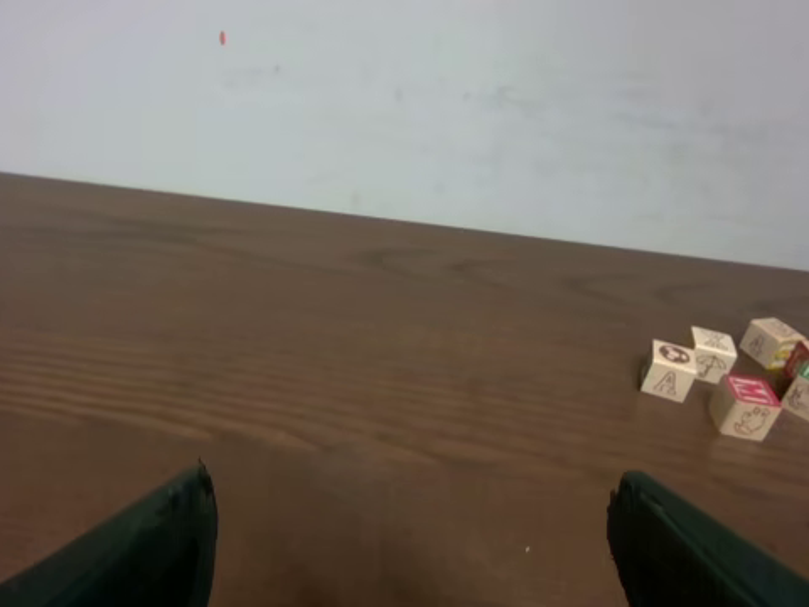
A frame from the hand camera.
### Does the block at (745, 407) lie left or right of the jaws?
right

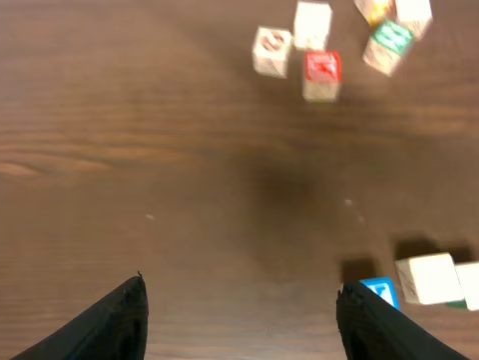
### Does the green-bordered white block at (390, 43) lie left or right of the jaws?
right

